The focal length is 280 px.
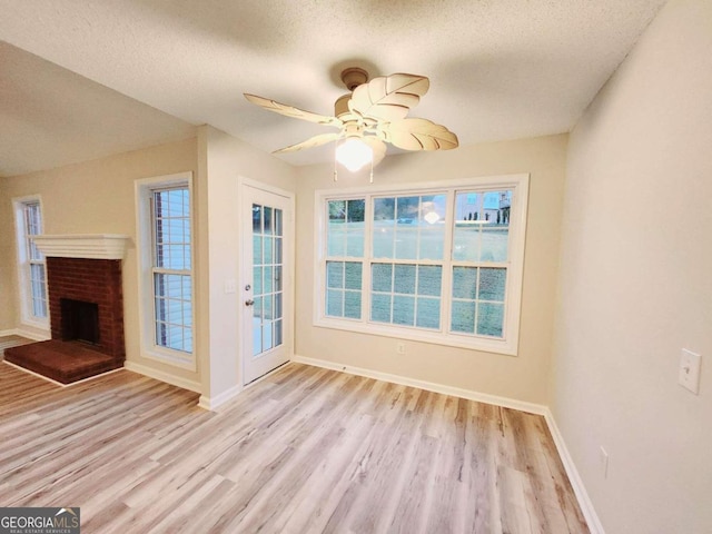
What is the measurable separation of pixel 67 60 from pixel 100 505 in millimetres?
2395

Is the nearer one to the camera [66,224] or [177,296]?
[177,296]

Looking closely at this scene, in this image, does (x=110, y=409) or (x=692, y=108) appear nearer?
(x=692, y=108)

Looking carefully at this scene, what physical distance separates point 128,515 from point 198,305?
1.57 meters

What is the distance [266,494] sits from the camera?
1.61 m

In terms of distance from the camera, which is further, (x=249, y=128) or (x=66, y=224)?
(x=66, y=224)

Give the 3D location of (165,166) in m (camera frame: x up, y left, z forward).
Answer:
(0.99, 1.88, 2.77)

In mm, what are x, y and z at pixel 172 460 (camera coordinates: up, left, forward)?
(-1269, 1203, 1845)

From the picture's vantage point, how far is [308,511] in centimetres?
151

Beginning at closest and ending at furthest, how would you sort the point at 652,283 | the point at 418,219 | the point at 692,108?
the point at 692,108, the point at 652,283, the point at 418,219

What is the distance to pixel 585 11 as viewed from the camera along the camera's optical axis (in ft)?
3.79

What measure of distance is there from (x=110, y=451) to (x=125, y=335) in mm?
1688

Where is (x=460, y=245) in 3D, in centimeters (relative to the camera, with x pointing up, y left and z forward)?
(21, -103, 277)

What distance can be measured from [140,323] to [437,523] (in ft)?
10.8

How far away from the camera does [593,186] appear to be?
171 centimetres

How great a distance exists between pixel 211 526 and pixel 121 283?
282 centimetres

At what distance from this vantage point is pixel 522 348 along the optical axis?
2.50 metres

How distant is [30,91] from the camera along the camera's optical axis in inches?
77.3

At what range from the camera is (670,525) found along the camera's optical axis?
931 mm

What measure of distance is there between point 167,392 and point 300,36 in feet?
10.3

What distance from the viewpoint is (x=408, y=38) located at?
1.32 m

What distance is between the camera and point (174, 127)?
8.06ft

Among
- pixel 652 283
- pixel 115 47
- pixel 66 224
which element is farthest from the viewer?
pixel 66 224
